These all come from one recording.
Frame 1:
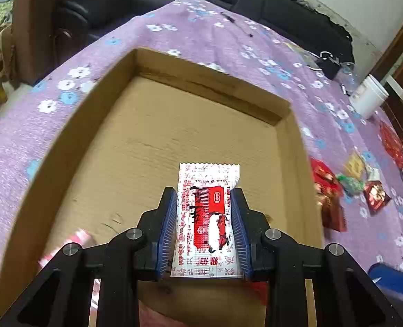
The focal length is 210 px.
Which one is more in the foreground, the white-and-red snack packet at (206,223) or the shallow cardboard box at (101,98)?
white-and-red snack packet
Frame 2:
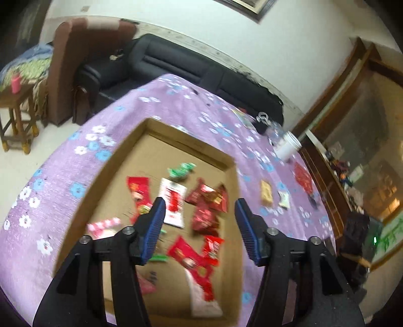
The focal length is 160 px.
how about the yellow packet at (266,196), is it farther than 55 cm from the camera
no
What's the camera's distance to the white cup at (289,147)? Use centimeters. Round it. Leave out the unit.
56
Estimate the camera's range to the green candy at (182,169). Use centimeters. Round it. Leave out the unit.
26
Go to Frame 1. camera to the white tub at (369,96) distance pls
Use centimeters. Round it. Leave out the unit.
42
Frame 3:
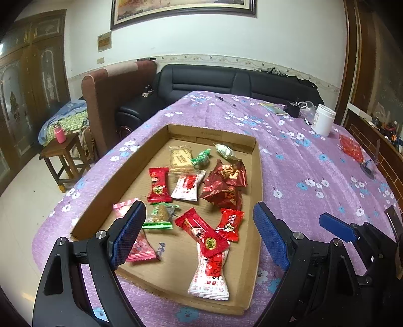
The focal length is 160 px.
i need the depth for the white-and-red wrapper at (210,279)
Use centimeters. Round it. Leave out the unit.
12
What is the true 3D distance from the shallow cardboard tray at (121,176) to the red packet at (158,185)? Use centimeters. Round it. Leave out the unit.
6
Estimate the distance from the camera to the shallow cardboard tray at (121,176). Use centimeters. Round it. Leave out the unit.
22
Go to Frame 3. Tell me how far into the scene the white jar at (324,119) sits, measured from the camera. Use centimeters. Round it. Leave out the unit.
42
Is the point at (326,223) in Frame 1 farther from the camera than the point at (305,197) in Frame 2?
no
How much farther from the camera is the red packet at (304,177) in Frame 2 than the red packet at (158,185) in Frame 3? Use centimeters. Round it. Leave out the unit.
35
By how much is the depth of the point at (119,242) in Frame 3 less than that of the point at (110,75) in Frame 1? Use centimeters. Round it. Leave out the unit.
11
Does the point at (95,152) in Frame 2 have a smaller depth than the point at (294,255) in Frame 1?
no
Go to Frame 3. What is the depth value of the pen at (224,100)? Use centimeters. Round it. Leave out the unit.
64
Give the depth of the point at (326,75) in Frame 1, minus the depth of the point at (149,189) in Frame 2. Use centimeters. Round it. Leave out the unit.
30
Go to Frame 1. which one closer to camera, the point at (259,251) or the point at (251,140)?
point at (259,251)
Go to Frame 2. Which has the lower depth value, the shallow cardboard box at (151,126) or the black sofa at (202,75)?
shallow cardboard box
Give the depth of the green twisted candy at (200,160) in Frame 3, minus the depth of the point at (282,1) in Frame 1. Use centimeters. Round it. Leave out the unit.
-81
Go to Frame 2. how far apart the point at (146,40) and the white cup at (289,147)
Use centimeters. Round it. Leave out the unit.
155
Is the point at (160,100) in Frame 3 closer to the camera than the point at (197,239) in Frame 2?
no
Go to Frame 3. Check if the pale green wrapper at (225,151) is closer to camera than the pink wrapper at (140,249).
no
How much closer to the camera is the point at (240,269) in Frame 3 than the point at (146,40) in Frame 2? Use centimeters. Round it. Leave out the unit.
96
